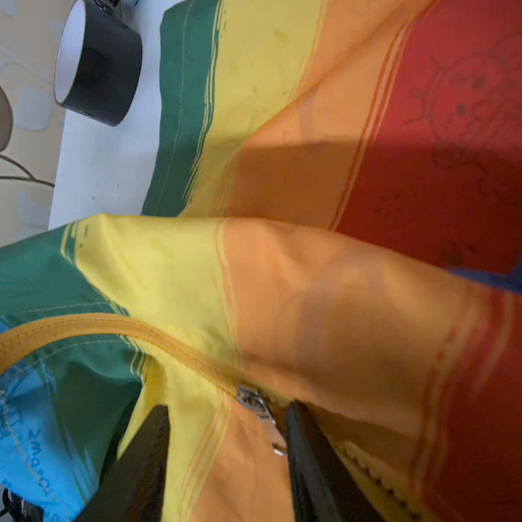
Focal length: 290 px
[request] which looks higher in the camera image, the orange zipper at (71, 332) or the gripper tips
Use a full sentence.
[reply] In the camera image, the orange zipper at (71, 332) appears higher than the gripper tips.
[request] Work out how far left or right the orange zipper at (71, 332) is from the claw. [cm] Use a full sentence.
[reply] Laterally, the orange zipper at (71, 332) lies away from the gripper tips by 7.4 centimetres to the left.
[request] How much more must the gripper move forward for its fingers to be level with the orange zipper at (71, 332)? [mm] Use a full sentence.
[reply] The along-axis distance from the fingertips to the orange zipper at (71, 332) works out to 49 millimetres.
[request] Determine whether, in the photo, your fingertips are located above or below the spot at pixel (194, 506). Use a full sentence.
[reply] The fingertips appear above the spot at pixel (194, 506) in the photo.
